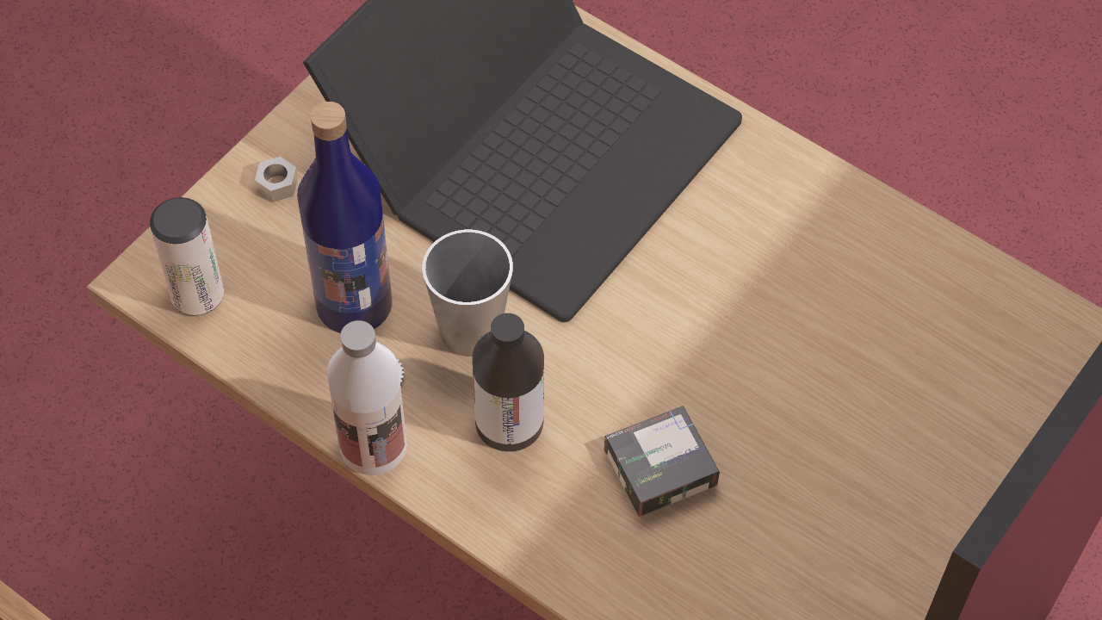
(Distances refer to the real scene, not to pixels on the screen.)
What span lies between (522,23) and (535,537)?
573 mm

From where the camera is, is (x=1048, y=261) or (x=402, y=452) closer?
(x=402, y=452)

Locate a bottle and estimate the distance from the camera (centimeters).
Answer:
[367, 401], 175.5 centimeters

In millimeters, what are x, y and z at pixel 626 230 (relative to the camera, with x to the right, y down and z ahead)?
(76, -81, 2010)

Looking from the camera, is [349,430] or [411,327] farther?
[411,327]

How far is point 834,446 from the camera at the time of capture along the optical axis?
1893mm

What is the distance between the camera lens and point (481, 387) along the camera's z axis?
1.806 m

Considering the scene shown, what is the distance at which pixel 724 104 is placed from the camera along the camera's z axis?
2.098 metres

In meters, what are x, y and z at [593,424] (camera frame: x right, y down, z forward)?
(0.041, 0.110, 1.903)

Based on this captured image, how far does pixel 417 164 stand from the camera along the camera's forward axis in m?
2.025

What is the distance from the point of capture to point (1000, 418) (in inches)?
75.22

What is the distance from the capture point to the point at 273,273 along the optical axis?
6.539ft

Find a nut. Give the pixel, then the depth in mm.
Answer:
[273,170], 2050 mm

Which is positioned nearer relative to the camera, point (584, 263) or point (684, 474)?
point (684, 474)

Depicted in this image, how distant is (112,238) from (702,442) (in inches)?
47.71

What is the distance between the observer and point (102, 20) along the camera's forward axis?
2.996m

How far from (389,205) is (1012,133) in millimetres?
1222

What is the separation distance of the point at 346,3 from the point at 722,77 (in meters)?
0.583

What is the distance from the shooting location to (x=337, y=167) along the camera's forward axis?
1.760 meters
